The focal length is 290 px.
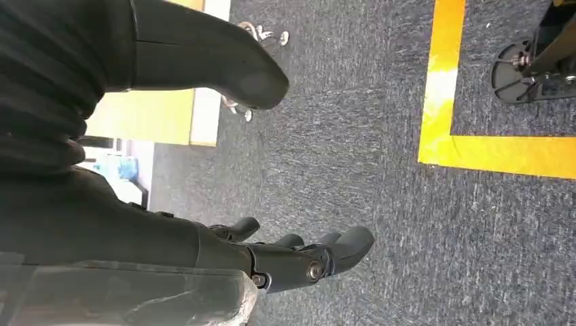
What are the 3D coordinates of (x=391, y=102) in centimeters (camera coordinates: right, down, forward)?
(23.9, -14.4, 67.9)

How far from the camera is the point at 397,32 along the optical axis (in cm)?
67.1

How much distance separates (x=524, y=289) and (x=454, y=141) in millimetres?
273

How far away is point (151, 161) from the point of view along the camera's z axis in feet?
7.470

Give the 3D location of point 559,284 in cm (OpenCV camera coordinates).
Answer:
(41.4, 18.3, 44.6)

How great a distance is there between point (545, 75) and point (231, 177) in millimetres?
1061

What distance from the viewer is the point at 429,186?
23.75 inches

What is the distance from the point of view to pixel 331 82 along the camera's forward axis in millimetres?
829

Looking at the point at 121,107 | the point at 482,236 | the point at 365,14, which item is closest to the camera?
the point at 482,236

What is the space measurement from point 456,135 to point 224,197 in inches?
38.97

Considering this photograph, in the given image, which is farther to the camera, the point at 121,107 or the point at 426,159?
the point at 121,107

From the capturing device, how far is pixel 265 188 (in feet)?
3.518

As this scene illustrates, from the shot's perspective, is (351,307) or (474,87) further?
(351,307)

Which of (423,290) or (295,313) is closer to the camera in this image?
(423,290)

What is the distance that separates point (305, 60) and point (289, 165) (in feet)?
1.099

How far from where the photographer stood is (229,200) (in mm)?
1279

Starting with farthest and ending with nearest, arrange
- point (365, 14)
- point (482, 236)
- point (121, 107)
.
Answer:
point (121, 107) → point (365, 14) → point (482, 236)

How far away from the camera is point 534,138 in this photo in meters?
0.471

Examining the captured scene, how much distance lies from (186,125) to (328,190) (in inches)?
32.29

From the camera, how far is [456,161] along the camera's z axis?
56.1 centimetres

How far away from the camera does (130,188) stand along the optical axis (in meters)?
2.598

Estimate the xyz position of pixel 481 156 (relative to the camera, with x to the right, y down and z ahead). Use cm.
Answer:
(35.1, -1.5, 52.9)

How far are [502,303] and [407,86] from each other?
1.483 feet
